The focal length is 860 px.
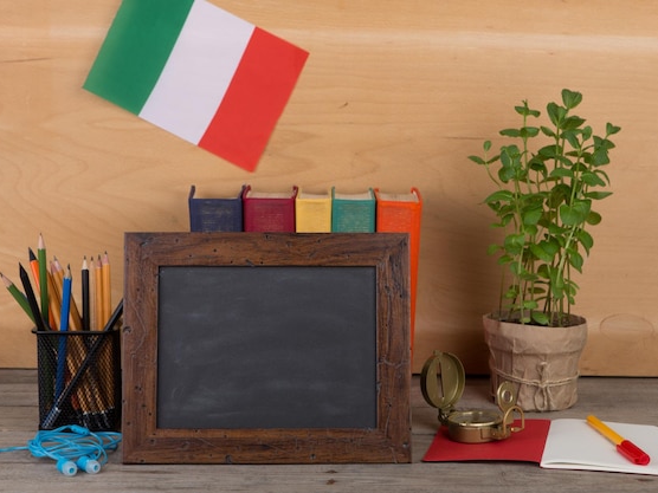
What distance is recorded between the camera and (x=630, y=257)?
131 centimetres

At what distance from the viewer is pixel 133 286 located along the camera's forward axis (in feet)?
3.06

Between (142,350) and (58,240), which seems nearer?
(142,350)

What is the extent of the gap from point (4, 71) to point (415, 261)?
2.19 ft

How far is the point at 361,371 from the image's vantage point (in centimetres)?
93

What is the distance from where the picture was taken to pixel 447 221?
130 cm

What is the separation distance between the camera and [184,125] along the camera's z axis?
1278mm

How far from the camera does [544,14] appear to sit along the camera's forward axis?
128 cm

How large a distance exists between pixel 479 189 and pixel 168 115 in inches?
18.8

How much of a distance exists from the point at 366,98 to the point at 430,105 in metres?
0.10

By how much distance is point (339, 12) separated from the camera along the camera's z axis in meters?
1.27

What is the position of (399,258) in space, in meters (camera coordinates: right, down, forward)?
(0.08, 0.01, 0.94)

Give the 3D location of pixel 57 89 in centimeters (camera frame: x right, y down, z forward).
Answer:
(-40, -23, 128)

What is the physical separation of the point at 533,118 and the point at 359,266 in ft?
1.56

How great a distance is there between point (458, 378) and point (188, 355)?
0.35m

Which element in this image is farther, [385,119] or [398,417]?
[385,119]

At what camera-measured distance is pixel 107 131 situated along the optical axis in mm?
1282

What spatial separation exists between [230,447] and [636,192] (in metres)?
0.75

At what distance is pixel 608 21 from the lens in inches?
50.3

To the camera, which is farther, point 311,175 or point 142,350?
point 311,175

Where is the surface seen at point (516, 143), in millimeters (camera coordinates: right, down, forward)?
(279, -153, 1283)
